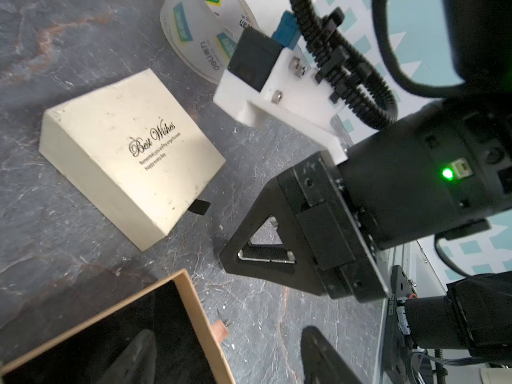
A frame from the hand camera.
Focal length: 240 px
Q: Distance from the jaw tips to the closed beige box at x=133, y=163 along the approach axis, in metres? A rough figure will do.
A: About 0.06 m.
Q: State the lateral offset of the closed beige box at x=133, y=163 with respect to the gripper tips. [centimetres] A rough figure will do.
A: 5 cm left, roughly.
